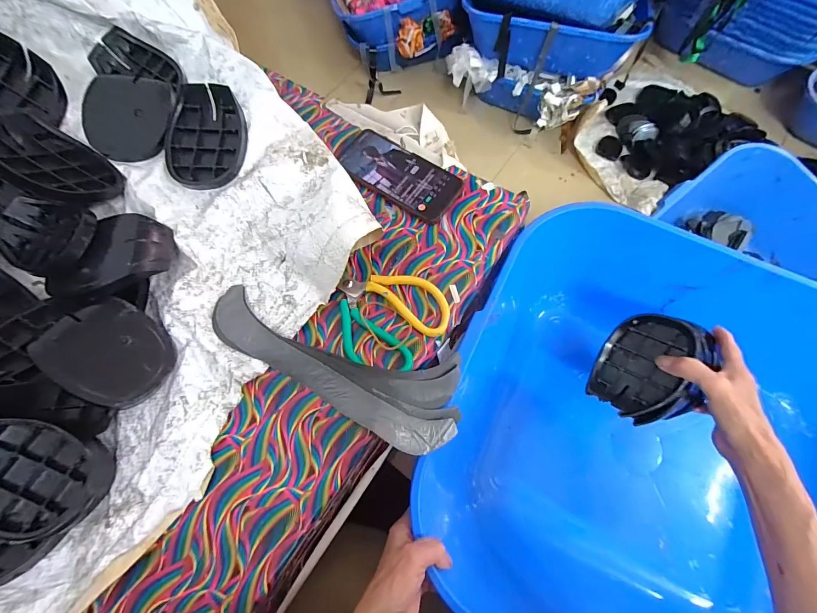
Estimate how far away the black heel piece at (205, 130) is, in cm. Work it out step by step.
Opposite edges: (206, 83), (205, 190)
True size across the view ≈ 13.3 cm
Apparent size = √((206 − 205)² + (190 − 83)²) = 107 px
Focal length ≈ 350 px
Distance from the camera = focal length × true size ÷ apparent size = 350 × 13.3 ÷ 107 = 43.5 cm
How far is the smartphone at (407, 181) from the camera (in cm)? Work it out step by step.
Opposite edges: (342, 145), (451, 204)
True size across the view ≈ 16.0 cm
Apparent size = √((451 − 342)² + (204 − 145)²) = 124 px
Distance from the camera = focal length × true size ÷ apparent size = 350 × 16.0 ÷ 124 = 45.2 cm
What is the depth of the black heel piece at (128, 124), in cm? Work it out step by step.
Opposite edges: (81, 112), (174, 112)
True size across the view ≈ 11.4 cm
Apparent size = 174 − 81 = 93 px
Distance from the camera = focal length × true size ÷ apparent size = 350 × 11.4 ÷ 93 = 42.9 cm
